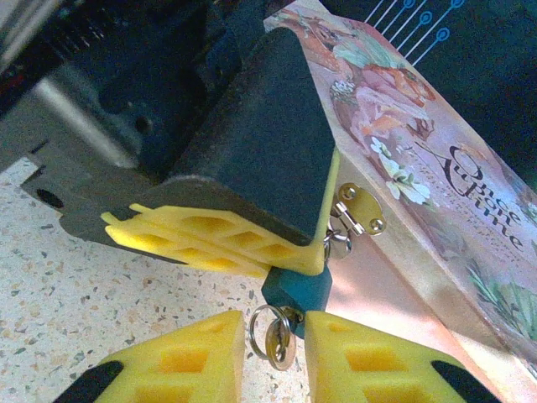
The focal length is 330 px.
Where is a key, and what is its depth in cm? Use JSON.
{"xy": [280, 343], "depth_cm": 9.2}
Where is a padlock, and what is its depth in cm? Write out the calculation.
Location: (299, 290)
Edge pixels: (270, 270), (323, 309)
Apparent span = sqrt((323 - 270)^2 + (309 - 270)^2) = 66 px
Physical span: about 2.0 cm
Depth = focal length * physical span / apparent span = 330 * 2.0 / 66 = 10.0 cm
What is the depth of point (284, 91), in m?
0.075
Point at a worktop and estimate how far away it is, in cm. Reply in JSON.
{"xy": [67, 311], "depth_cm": 12.3}
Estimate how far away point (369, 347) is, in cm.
7.1
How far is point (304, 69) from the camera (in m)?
0.086
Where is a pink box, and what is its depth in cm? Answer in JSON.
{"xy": [436, 193], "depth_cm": 14.8}
